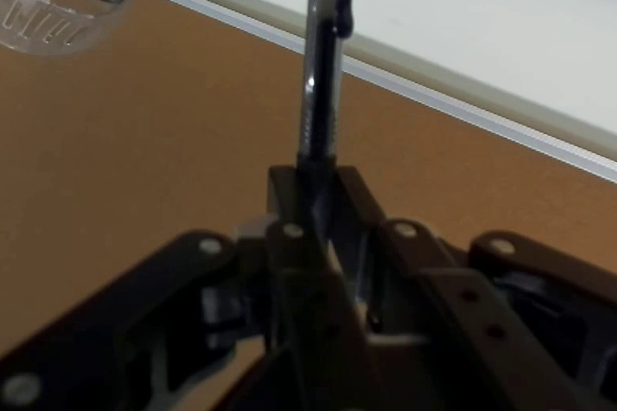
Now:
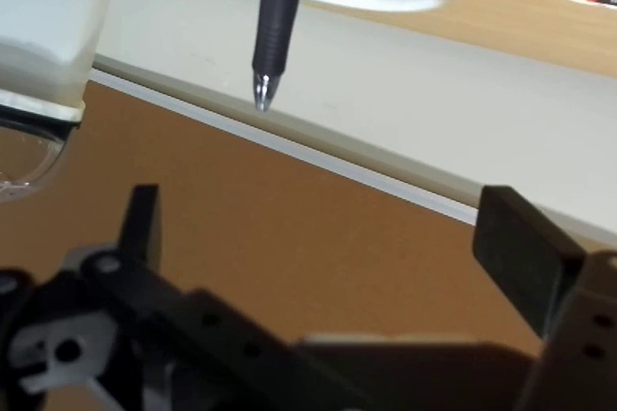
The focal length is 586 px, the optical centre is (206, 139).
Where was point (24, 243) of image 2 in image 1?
[51, 155]
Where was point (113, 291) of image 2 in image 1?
on the gripper
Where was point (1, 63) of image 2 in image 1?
out of view
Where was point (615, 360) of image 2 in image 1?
on the gripper
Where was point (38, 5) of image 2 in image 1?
out of view
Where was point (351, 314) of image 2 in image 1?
hidden
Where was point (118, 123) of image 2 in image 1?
[161, 33]
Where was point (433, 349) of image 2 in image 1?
on the gripper
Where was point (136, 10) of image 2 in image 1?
out of view
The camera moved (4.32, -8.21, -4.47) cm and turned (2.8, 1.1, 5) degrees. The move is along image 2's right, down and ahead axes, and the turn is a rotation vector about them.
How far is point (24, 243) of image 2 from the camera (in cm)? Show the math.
Same point in image 1: (51, 155)
Lens distortion: small
Corrected for the turn = (51, 155) rotated by (-2.8, -1.1, -5) degrees = (42, 198)
Disparity in y = 198 - 243 = -45 px
Pixels from centre = 198 - 139 = 59 px
Depth = (focal length · move down - pixels from centre · move ahead) / disparity = (586 · (-8.21) - 59 · (-4.47)) / (-45) = (-4811.06 - (-263.73)) / (-45) = -4547.33 / (-45) = 101.1 cm
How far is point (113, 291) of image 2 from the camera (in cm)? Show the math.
Same point in image 1: it moves with the camera, so can't triangulate
Depth ≈ 10.6 cm
